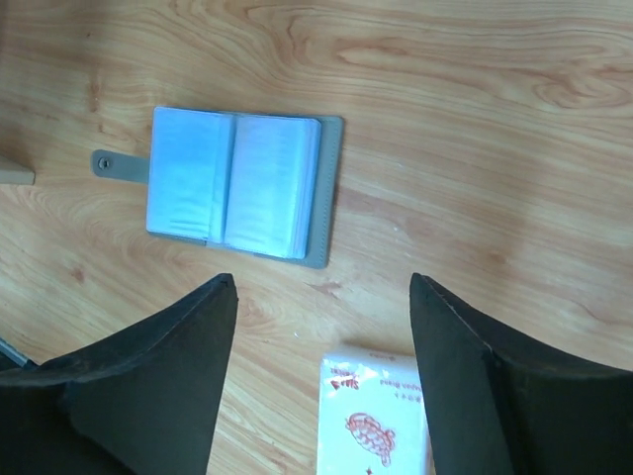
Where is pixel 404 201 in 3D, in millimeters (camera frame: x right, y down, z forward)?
(56, -23, 270)

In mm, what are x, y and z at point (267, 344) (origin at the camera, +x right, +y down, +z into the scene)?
(-37, 81, 320)

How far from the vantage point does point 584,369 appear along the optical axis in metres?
0.069

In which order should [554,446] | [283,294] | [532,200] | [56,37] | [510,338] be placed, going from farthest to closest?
[56,37] → [283,294] → [532,200] → [510,338] → [554,446]

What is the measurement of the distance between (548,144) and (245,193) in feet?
0.635

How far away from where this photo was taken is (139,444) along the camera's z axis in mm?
74

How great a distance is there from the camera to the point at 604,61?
219mm

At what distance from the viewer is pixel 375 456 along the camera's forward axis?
0.256 meters

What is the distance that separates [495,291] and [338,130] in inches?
5.58

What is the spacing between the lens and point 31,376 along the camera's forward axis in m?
0.061

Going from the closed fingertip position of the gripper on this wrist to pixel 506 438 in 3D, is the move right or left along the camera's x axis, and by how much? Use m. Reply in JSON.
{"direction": "right", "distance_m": 0.035}

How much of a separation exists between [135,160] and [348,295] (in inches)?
7.99

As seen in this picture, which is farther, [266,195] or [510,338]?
[266,195]

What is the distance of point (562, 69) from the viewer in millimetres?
228

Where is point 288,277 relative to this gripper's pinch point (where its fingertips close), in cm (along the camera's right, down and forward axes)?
(-1.6, 1.2, 16.0)

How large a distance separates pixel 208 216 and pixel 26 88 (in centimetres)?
27.6

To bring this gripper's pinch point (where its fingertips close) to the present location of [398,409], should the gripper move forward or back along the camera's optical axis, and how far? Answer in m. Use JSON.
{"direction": "forward", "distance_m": 0.099}

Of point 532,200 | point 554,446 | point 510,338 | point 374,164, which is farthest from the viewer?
point 374,164

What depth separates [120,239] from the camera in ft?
1.250

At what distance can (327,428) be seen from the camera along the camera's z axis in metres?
0.270

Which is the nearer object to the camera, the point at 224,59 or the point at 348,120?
the point at 348,120

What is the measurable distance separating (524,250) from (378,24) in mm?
168

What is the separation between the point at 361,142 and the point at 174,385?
8.66 inches

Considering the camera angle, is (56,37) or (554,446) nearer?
(554,446)

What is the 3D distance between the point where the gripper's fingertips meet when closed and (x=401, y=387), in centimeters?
13.2

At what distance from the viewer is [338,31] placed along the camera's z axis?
282 millimetres

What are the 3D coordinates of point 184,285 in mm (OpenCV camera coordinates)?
(-109, 40, 352)
